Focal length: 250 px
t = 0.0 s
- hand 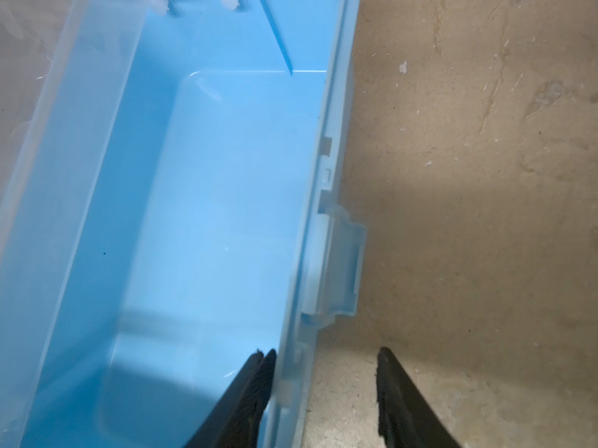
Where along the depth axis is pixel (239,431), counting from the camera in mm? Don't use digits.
Seventy-three millimetres
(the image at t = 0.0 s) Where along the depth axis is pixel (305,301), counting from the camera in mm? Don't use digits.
Eighty-six millimetres
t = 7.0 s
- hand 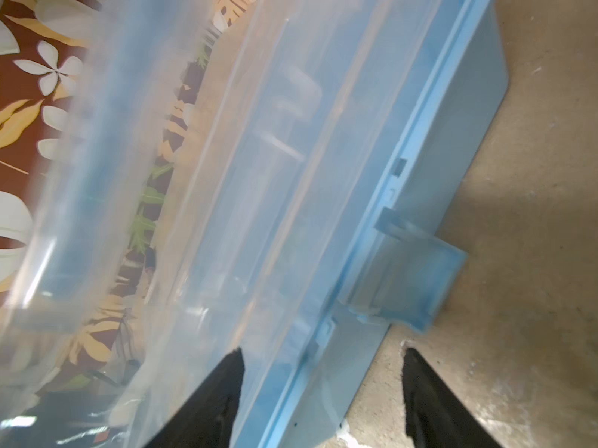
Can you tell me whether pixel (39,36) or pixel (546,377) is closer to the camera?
Pixel (546,377)
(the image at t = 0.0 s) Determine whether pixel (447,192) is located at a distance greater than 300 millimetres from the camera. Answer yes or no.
No
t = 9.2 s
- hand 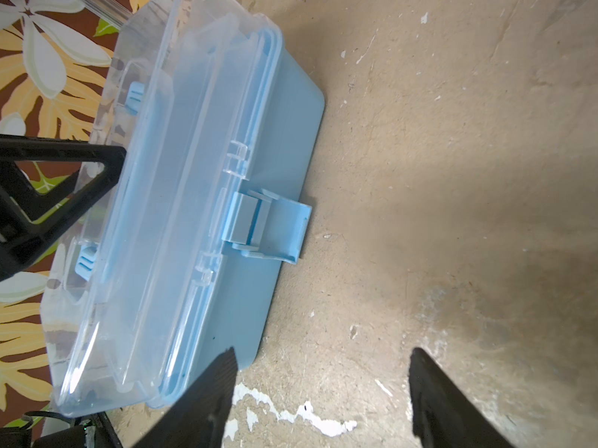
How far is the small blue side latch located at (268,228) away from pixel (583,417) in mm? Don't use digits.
One hundred ninety-two millimetres
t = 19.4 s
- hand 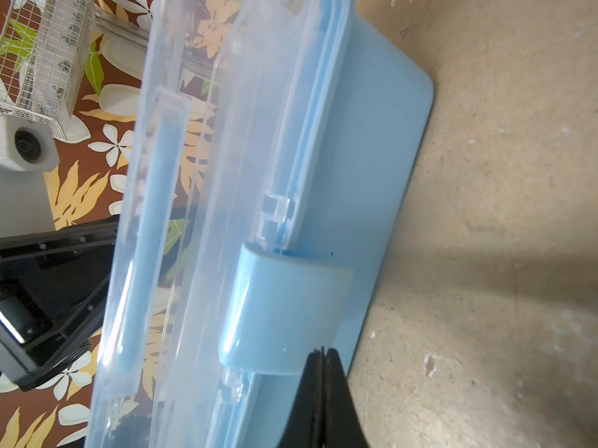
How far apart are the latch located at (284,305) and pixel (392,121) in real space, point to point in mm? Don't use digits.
One hundred one millimetres
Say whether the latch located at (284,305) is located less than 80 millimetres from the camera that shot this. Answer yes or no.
No
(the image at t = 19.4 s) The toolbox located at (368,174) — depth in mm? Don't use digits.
One hundred thirty-one millimetres
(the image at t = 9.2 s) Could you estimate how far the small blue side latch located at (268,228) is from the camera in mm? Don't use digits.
One hundred ninety-four millimetres
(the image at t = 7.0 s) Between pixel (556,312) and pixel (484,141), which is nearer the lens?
Pixel (556,312)
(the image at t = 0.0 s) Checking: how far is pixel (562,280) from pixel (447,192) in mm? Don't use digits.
Seventy-one millimetres
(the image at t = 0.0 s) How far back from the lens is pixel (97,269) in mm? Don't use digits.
One hundred sixty-six millimetres
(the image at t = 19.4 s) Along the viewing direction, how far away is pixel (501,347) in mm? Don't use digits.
Ninety-one millimetres
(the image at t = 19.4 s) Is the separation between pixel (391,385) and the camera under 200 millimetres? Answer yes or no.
Yes
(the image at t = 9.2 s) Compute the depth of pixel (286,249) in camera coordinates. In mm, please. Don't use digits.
Two hundred twelve millimetres
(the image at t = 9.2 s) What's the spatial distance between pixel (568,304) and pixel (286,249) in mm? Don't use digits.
One hundred seventy-three millimetres
